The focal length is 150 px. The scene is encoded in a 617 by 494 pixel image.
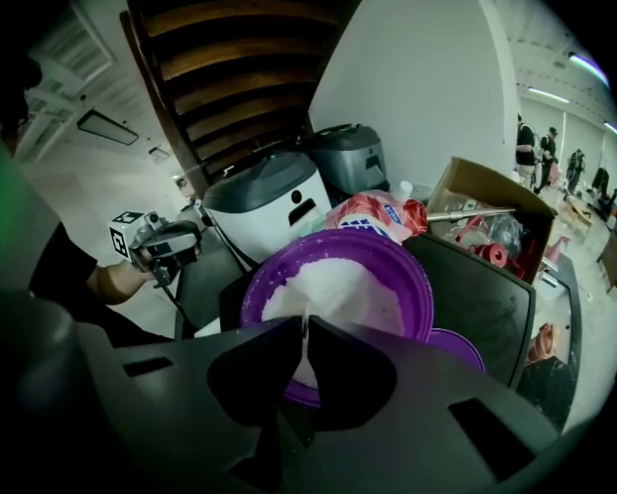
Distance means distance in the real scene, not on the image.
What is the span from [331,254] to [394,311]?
106 millimetres

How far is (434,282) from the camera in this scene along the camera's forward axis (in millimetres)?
250

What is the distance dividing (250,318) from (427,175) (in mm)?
1327

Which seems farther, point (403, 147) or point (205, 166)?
point (205, 166)

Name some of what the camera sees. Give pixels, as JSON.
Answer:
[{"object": "thin white strip", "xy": [305, 335]}]

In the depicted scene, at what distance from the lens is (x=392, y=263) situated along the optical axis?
0.482 feet

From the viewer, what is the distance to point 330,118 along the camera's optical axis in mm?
1214

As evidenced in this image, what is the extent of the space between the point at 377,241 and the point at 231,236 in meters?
0.624

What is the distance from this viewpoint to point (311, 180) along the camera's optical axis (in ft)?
2.029

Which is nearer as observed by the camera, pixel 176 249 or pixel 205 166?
pixel 176 249

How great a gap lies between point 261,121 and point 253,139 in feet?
0.702

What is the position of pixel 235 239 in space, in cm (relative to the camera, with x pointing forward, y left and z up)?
(61.2, 31.9, 3.2)

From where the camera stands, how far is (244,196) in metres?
0.476

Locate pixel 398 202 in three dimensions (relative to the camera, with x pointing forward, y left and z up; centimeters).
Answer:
(21.0, -14.1, 6.9)

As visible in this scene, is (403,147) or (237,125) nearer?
(403,147)

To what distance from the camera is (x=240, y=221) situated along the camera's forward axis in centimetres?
51.4

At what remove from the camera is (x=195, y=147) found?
0.979 metres

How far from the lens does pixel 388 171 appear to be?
1074mm
